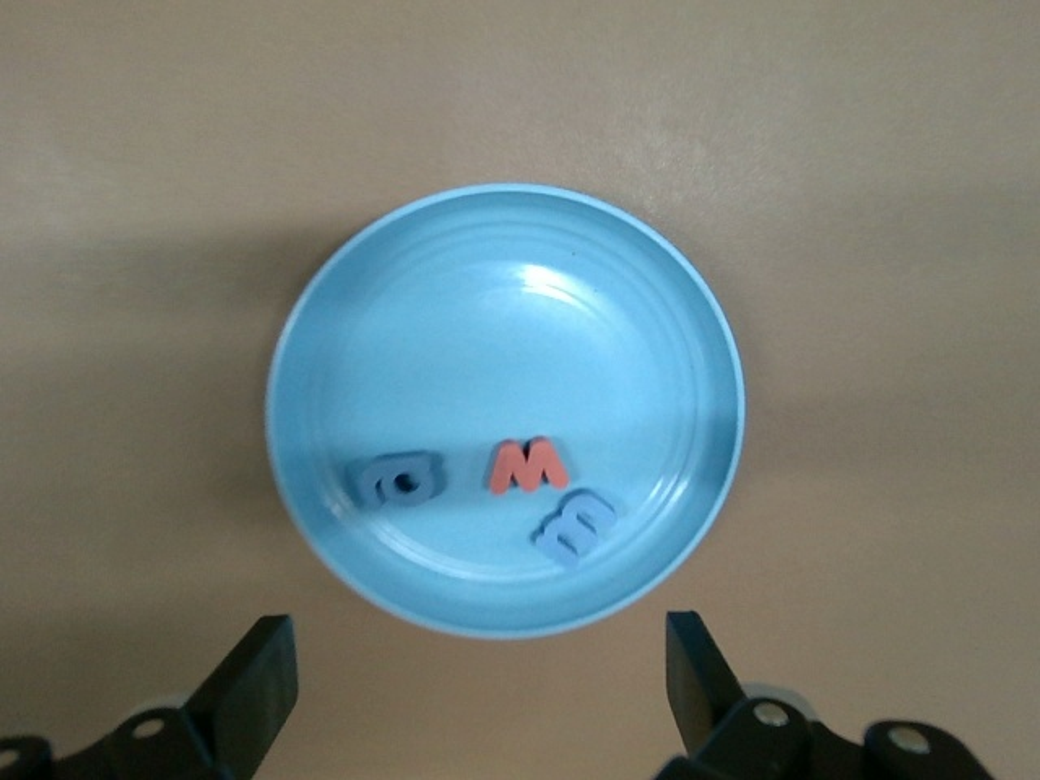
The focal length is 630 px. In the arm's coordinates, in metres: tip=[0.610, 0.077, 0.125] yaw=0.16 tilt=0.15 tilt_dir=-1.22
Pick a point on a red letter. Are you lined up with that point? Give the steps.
Red letter: pixel (527, 467)
Spot straight below the gripper: (488, 454)
Error right in the image ≈ 0.017 m
Error up in the image ≈ -0.006 m
Image right, in the arm's axes = (cos(yaw), sin(yaw)) = (cos(0.16), sin(0.16)) = (0.987, 0.159)
Image up, in the arm's axes = (-sin(yaw), cos(yaw)) = (-0.159, 0.987)
Move = error right * image right + error up * image up = 0.017 * (0.987, 0.159) + (-0.006) * (-0.159, 0.987) = (0.018, -0.003) m
Target = tip + move = (0.610, 0.077) + (0.018, -0.003) = (0.628, 0.074) m
Distance to move = sqrt(0.018^2 + (-0.003)^2) = 0.018 m
Lined up (within 0.02 m)? 0.018 < 0.02, so yes
